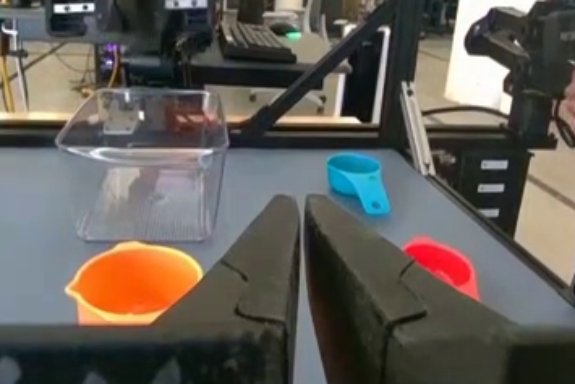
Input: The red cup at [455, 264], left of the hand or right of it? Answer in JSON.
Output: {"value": "right"}
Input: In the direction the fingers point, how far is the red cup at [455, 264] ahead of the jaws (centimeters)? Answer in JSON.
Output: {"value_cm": 27.9}
